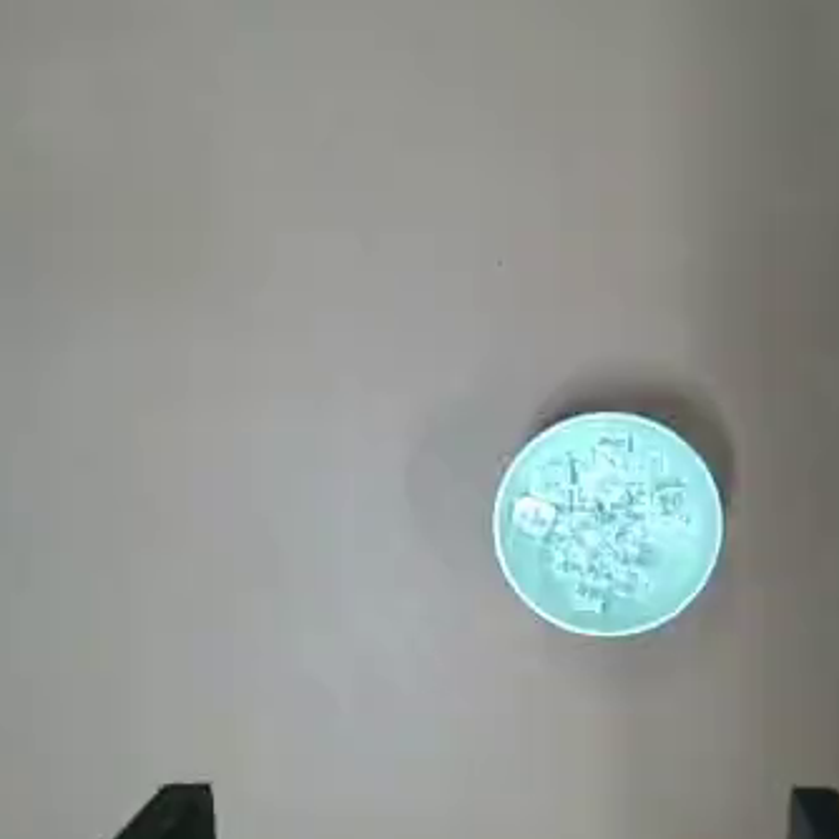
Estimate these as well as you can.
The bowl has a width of 13.8 cm.
